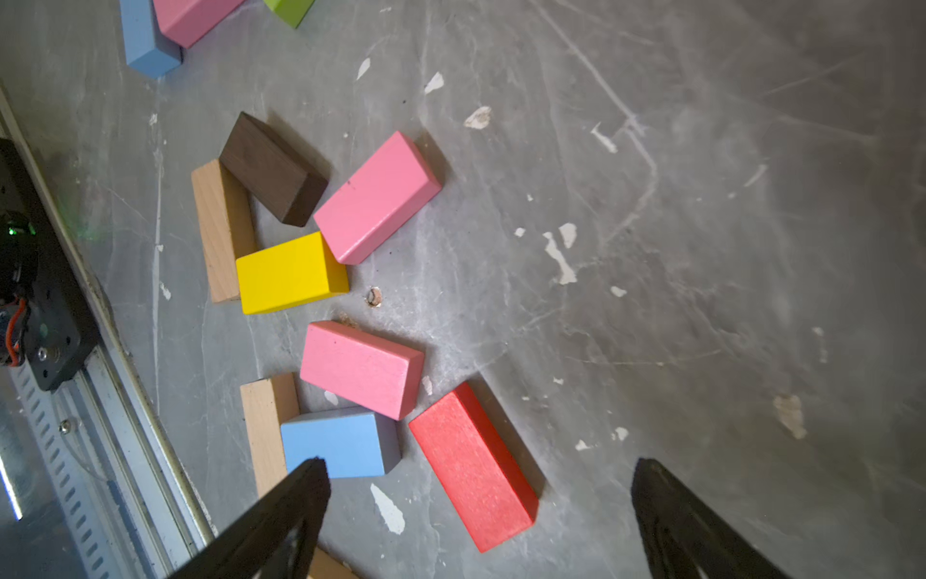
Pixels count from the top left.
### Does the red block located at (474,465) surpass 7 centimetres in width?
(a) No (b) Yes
a

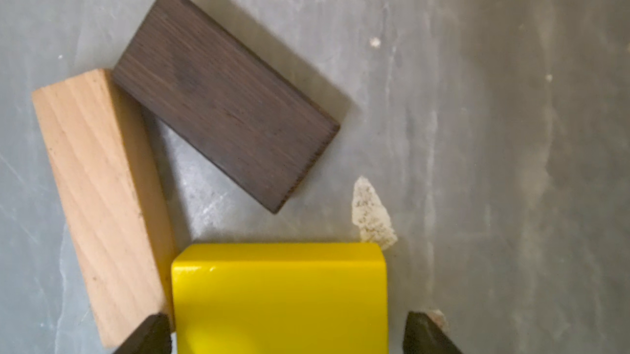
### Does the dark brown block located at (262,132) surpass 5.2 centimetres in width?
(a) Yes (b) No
b

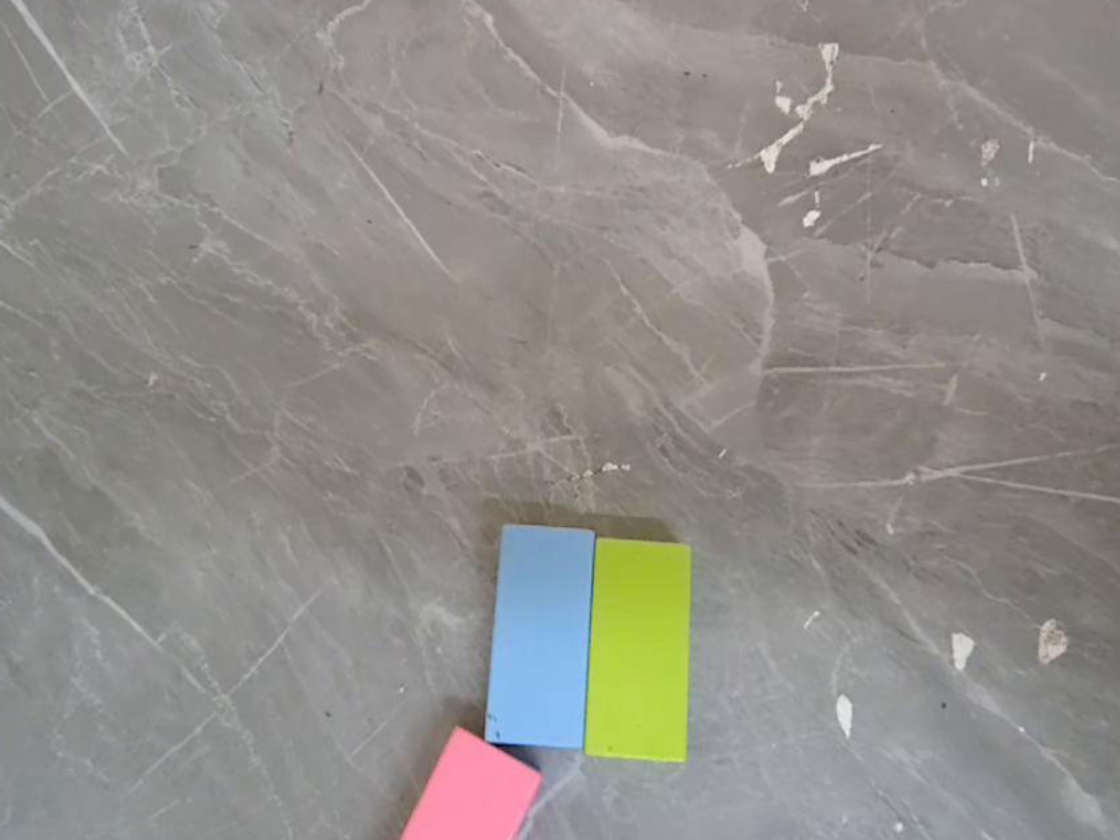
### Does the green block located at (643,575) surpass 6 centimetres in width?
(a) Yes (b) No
b

